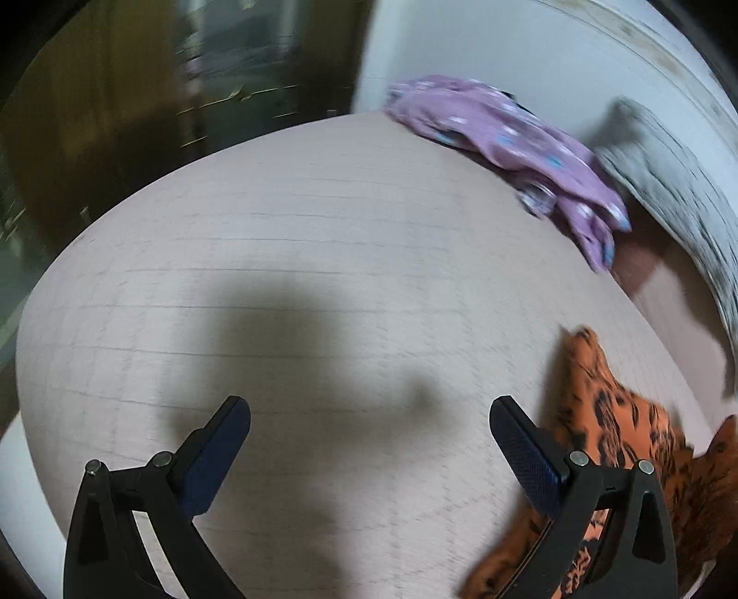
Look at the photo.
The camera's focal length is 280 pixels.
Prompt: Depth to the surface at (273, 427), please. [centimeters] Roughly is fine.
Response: About 15 cm.

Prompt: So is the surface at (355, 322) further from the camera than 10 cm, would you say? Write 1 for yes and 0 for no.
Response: 1

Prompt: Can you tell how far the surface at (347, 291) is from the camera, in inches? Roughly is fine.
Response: Somewhere near 8 in.

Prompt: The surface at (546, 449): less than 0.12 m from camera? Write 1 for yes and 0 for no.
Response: 1

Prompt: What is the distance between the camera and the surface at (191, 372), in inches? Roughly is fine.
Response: It's 6 in away.

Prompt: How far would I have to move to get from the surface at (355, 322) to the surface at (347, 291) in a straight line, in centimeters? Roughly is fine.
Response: I'd say 3 cm.

